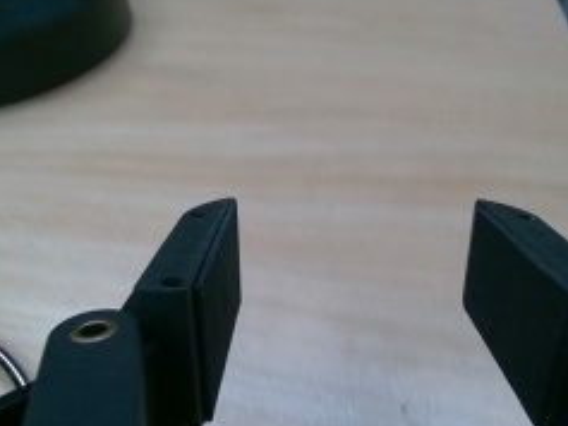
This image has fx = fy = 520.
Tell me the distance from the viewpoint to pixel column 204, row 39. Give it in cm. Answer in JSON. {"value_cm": 26.7}
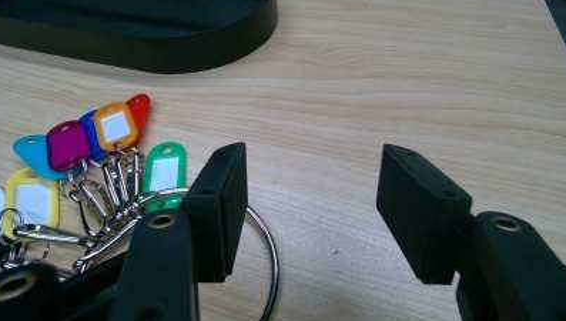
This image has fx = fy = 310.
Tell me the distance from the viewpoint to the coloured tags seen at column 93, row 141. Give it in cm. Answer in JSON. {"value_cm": 17.9}
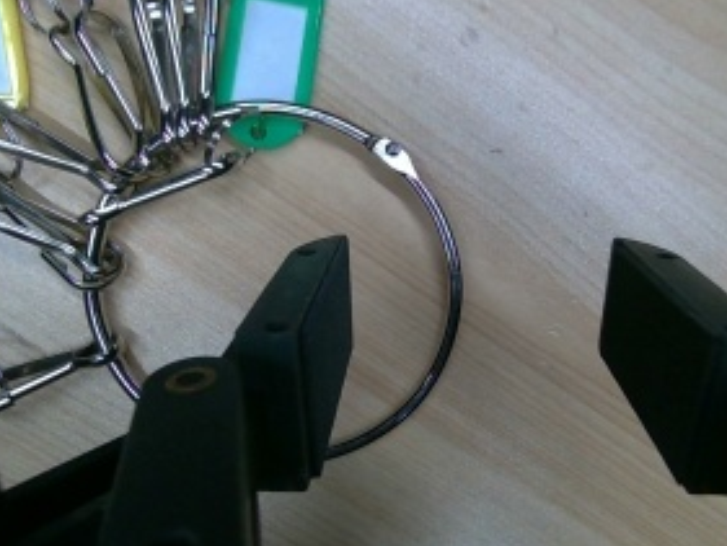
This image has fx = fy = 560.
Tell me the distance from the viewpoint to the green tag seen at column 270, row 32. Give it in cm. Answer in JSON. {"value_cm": 13.6}
